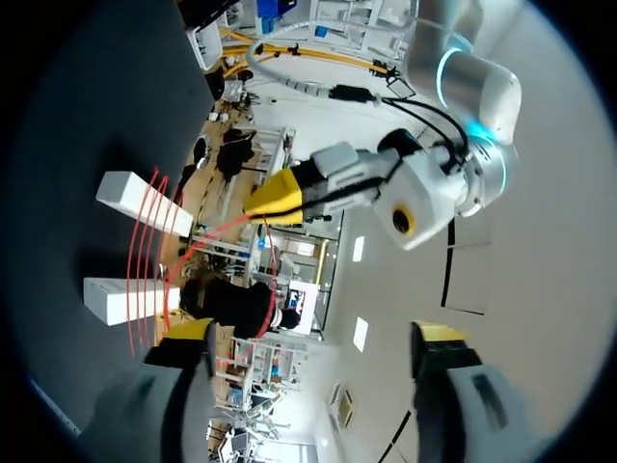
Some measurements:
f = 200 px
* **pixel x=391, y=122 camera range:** 96.7 in
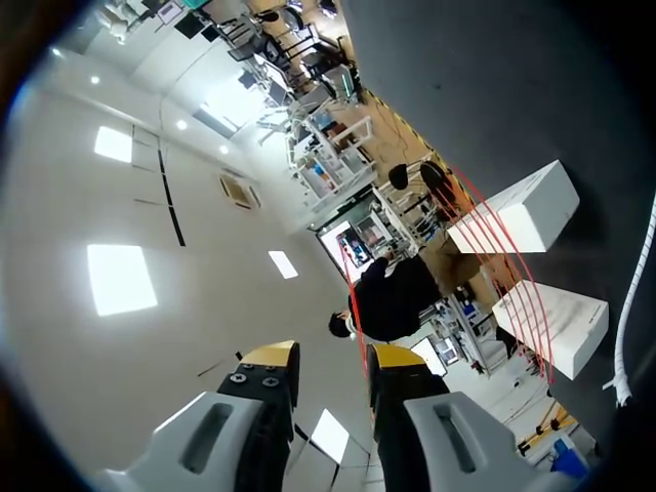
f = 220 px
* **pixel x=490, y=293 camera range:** 99.4 in
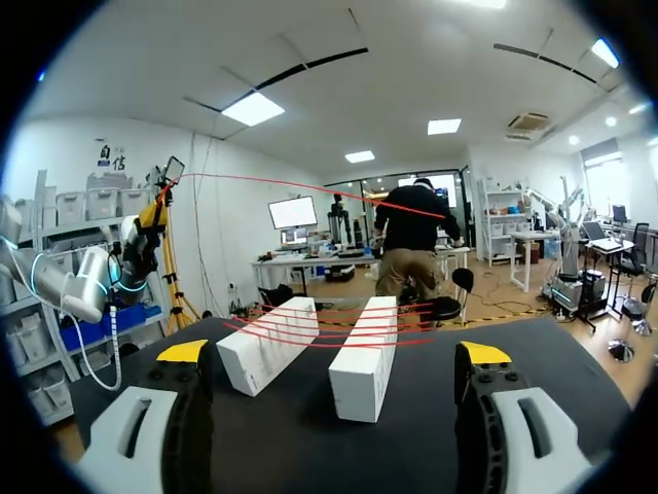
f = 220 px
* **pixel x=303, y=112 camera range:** 96.5 in
